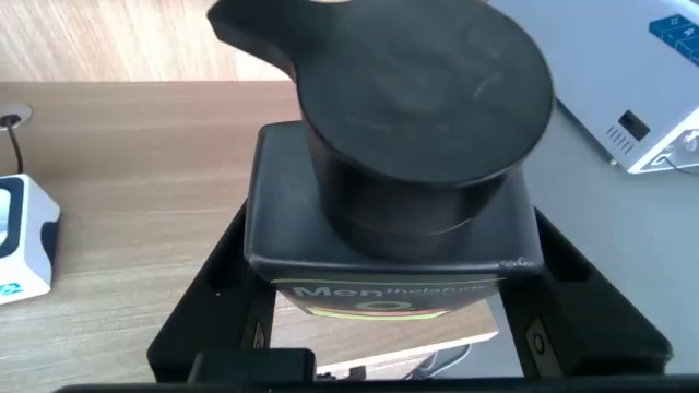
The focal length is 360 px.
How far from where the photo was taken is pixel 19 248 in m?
0.332

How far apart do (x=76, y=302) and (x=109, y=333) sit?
49mm

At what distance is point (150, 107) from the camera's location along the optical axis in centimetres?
51.8

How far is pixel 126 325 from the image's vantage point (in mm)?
347

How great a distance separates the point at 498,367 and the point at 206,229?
1.040 meters

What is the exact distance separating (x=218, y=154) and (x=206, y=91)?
0.132m

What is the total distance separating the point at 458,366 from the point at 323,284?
3.796 feet

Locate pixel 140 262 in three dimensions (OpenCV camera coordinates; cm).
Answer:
(-22.8, 7.4, 39.0)

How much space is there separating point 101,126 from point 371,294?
536 millimetres

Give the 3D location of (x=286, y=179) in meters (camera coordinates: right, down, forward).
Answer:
(-0.013, -0.004, 0.078)

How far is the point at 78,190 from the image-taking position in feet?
1.397

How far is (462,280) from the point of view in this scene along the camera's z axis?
0.252 feet

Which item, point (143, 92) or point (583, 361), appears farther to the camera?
point (143, 92)

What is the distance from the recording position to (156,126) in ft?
1.647

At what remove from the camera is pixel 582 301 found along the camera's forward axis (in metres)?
0.073

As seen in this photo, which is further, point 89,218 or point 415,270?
point 89,218

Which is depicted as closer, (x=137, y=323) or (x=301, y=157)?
(x=301, y=157)

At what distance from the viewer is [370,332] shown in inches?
15.47

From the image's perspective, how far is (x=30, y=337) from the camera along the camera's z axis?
1.061ft

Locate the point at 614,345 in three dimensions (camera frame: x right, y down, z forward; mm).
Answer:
(50, 28, 65)

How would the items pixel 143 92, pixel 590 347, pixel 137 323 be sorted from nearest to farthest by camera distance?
1. pixel 590 347
2. pixel 137 323
3. pixel 143 92

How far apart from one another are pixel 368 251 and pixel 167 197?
1.449 feet

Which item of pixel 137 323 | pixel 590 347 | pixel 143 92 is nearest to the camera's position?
pixel 590 347
